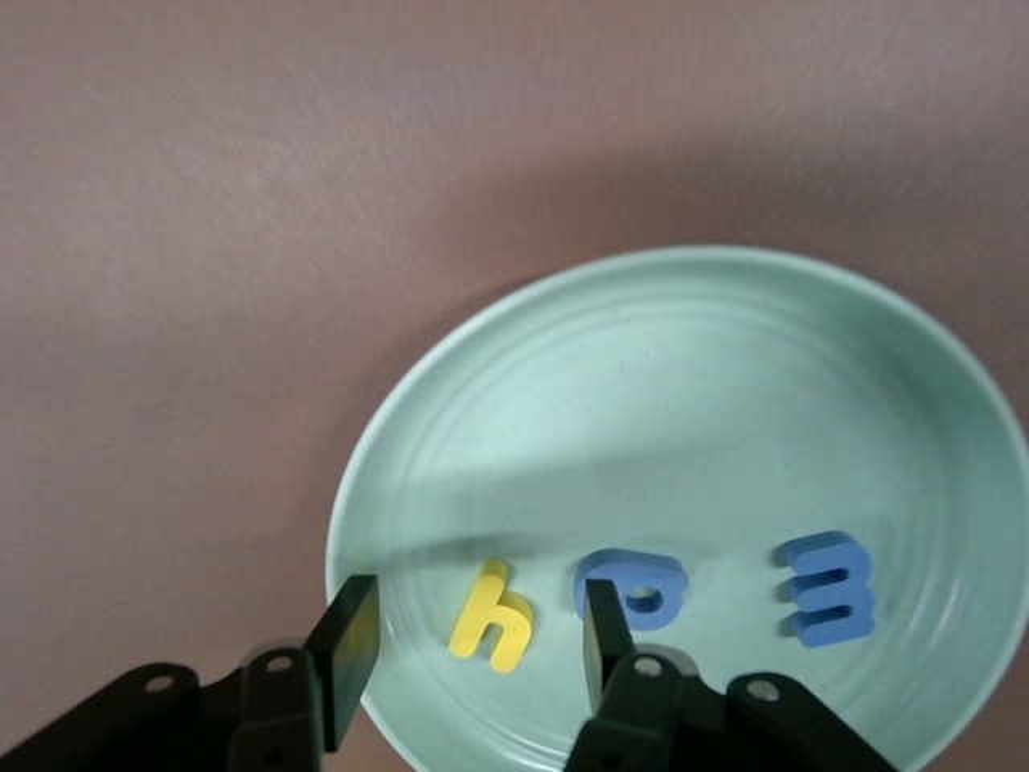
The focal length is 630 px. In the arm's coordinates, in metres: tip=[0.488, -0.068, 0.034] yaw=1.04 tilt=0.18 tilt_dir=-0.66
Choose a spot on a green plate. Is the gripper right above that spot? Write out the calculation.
Green plate: at (692, 370)
Spot straight below the gripper: (489, 559)
Gap right in the image: about 0.061 m
Gap up in the image: about 0.060 m
Image right, in the arm's axes = (cos(yaw), sin(yaw)) = (cos(1.04), sin(1.04)) = (0.506, 0.862)
Image up, in the arm's axes = (-sin(yaw), cos(yaw)) = (-0.862, 0.506)
Move = gap right * image right + gap up * image up = 0.061 * (0.506, 0.862) + 0.060 * (-0.862, 0.506) = (-0.021, 0.083) m
Target = tip + move = (0.488, -0.068) + (-0.021, 0.083) = (0.467, 0.015) m
Distance to move = sqrt((-0.021)^2 + 0.083^2) = 0.086 m
Lined up (within 0.02 m)? 0.086 >= 0.02, so no
